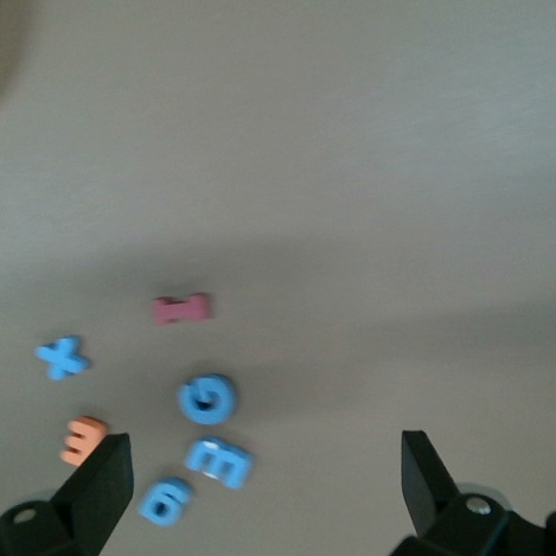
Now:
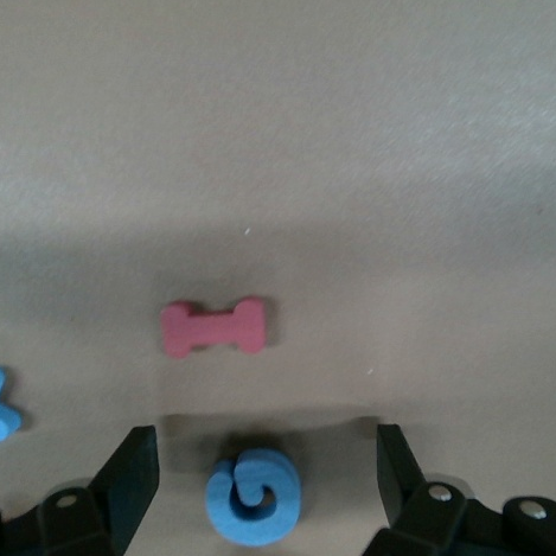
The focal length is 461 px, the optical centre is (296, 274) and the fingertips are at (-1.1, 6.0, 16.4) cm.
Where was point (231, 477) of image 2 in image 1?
[193, 387]
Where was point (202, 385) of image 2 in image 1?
[176, 339]
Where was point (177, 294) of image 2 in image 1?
[161, 293]
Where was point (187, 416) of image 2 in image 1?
[170, 356]
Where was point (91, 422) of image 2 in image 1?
[123, 363]
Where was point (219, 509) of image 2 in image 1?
[188, 404]
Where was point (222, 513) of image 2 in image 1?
[189, 406]
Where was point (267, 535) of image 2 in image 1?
[213, 418]
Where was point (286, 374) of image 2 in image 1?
[220, 332]
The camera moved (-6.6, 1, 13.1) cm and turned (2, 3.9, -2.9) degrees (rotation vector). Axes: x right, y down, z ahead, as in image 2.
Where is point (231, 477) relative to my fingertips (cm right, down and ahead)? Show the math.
In image 1: (193, 387)
Lens distortion: small
Corrected for the turn = (193, 387) rotated by (-2, -3.9, 2.9) degrees = (152, 400)
Shift in x = 152 - 231 = -79 px
Pixels from centre = 152 - 296 = -144 px
Depth = (focal length · move right - pixels from centre · move ahead) / shift = (461 · (-6.6) - (-144) · 13.1) / (-79) = (-3042.6 - (-1886.4)) / (-79) = -1156.2 / (-79) = 14.6 cm
Right of the camera = (x - centre x) · depth / focal length = (231 - 296) · 14.6 / 461 = -2.1 cm
Down from the camera = (y - centre y) · depth / focal length = (477 - 274) · 14.6 / 461 = 6.4 cm
Offset = (right, down, depth) - fingertips = (-2.1, 6.4, 14.6) - (-1.1, 6.0, 16.4) = (-1.0, 0.4, -1.8) cm
Between the fingers? yes
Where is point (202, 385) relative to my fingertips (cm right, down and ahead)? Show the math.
In image 1: (176, 339)
Lens distortion: small
Corrected for the turn = (176, 339) rotated by (-2, -3.9, 2.9) degrees = (137, 350)
Shift in x = 137 - 202 = -65 px
Pixels from centre = 137 - 296 = -159 px
Depth = (focal length · move right - pixels from centre · move ahead) / shift = (461 · (-6.6) - (-159) · 13.1) / (-65) = (-3042.6 - (-2082.9)) / (-65) = -959.7 / (-65) = 14.8 cm
Right of the camera = (x - centre x) · depth / focal length = (202 - 296) · 14.8 / 461 = -3.0 cm
Down from the camera = (y - centre y) · depth / focal length = (385 - 274) · 14.8 / 461 = 3.6 cm
Offset = (right, down, depth) - fingertips = (-3.0, 3.6, 14.8) - (-1.1, 6.0, 16.4) = (-1.9, -2.4, -1.6) cm
Between the fingers? no
